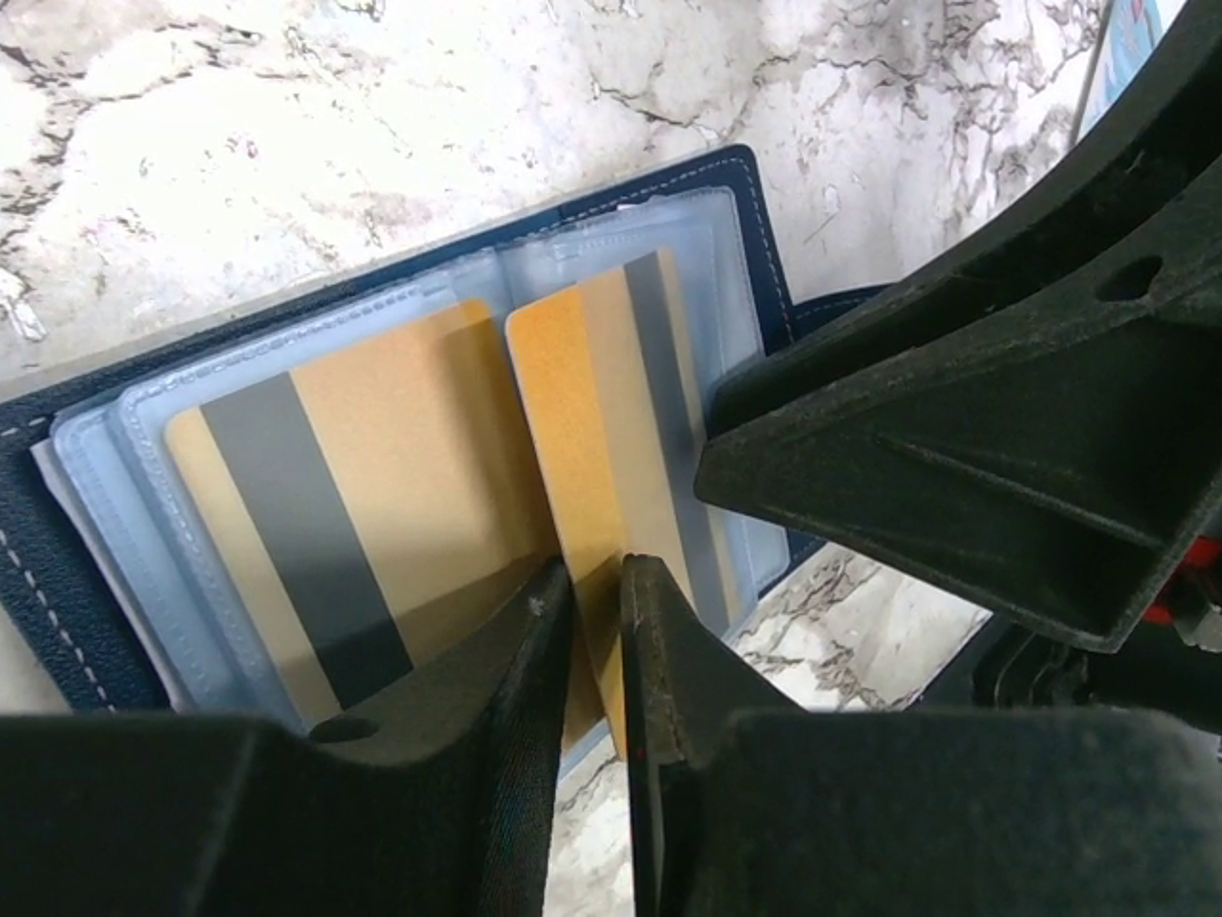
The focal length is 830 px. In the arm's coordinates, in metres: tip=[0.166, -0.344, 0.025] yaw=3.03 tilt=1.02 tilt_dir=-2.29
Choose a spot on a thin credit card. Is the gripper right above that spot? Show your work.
Thin credit card: at (598, 339)
Spot straight below the gripper: (597, 571)
Error right in the picture ≈ 0.001 m
Error up in the picture ≈ 0.041 m
Picture right, in the arm's axes = (cos(yaw), sin(yaw)) = (cos(3.03), sin(3.03)) = (-0.994, 0.111)
Picture up, in the arm's axes = (-sin(yaw), cos(yaw)) = (-0.111, -0.994)
Move = error right × picture right + error up × picture up = 0.001 × (-0.994, 0.111) + 0.041 × (-0.111, -0.994) = (-0.006, -0.041) m
Goal = tip + move = (0.166, -0.344) + (-0.006, -0.041) = (0.160, -0.385) m
Distance to move = √((-0.006)² + (-0.041)²) = 0.041 m
Lined up (within 0.02 m)? 0.041 ≥ 0.02, so no
